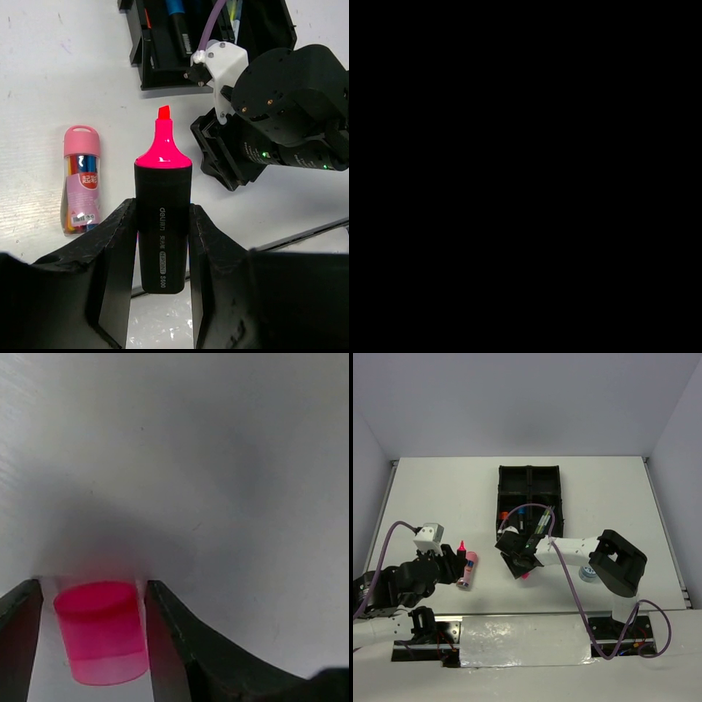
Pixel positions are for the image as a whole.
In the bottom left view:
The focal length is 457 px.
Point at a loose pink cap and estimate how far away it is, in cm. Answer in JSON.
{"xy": [101, 632], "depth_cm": 14.1}
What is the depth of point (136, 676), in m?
0.15
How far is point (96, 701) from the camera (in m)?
0.17
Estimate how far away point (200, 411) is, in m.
0.12
